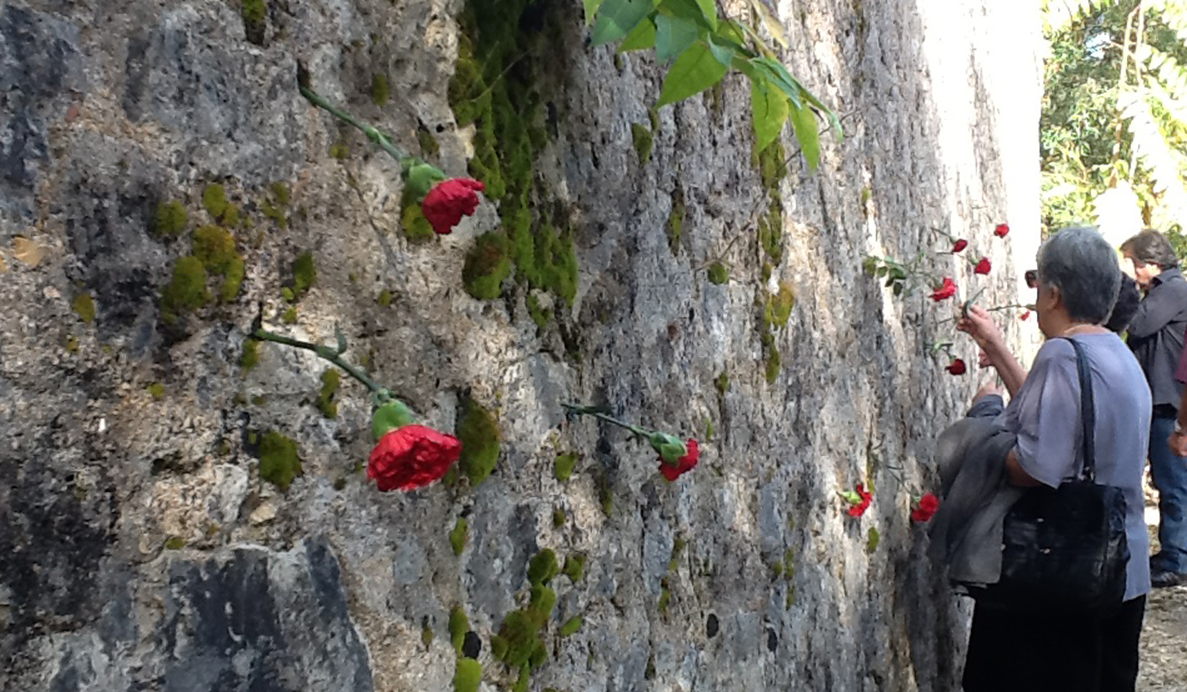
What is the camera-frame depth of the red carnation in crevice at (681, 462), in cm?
157.5
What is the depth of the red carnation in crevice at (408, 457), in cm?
103.0
